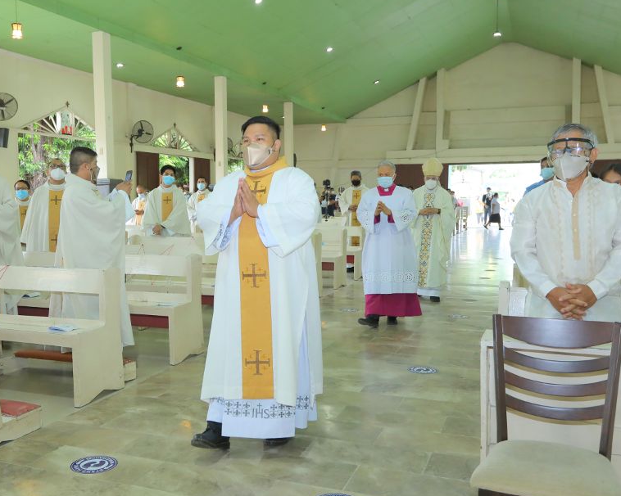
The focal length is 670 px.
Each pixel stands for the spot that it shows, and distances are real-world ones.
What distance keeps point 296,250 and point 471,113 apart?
20290 mm

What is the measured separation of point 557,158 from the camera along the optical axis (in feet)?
9.62

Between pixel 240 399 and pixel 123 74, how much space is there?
39.9 ft

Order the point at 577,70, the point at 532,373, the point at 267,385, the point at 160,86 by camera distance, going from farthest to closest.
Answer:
the point at 577,70
the point at 160,86
the point at 267,385
the point at 532,373

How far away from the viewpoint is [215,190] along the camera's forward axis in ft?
11.6

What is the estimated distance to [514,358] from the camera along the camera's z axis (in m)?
2.33

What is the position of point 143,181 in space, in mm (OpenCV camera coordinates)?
(-3989, -1596, 15951)

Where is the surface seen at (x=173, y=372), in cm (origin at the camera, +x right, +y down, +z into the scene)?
(-106, 96, 511)

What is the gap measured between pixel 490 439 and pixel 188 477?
143 cm

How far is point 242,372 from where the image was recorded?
3365 mm

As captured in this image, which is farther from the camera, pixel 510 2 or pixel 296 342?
pixel 510 2

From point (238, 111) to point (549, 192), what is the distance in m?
17.9

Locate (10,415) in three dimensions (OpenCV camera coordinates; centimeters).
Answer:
(-166, 93, 363)

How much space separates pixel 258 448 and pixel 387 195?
3.94 m

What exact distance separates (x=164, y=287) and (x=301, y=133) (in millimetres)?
18246

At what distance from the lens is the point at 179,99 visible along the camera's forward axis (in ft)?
57.5

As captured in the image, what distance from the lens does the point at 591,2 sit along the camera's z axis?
14.7m

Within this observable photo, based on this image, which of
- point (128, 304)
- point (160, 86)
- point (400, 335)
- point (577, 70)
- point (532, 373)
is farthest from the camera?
point (577, 70)

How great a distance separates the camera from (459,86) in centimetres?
2262

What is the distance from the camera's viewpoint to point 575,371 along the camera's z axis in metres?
2.23

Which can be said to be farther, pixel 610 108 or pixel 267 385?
pixel 610 108

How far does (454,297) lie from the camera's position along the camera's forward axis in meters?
8.95

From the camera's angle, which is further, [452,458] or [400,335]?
[400,335]
